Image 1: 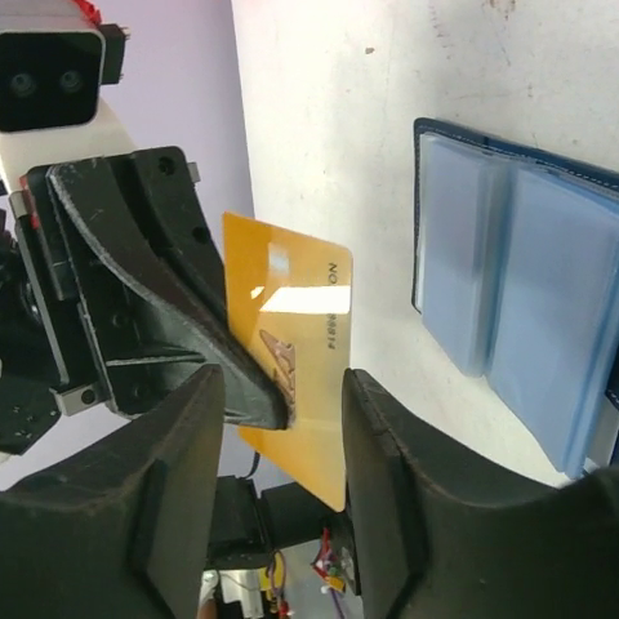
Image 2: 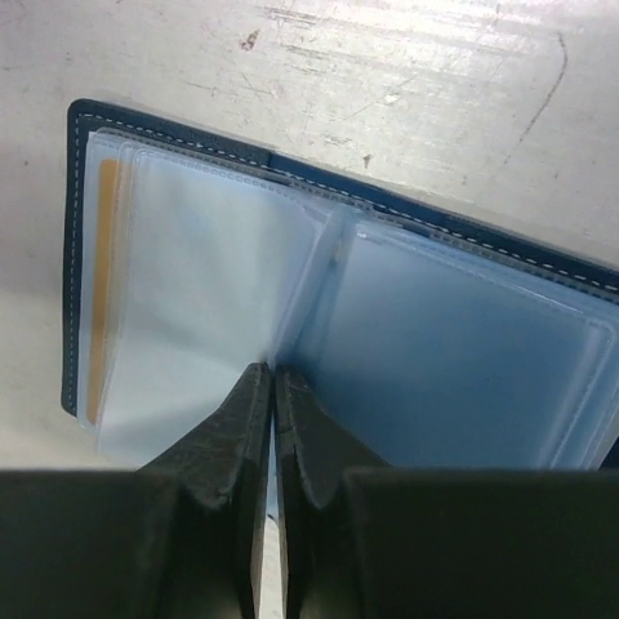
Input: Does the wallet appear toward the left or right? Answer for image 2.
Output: Right.
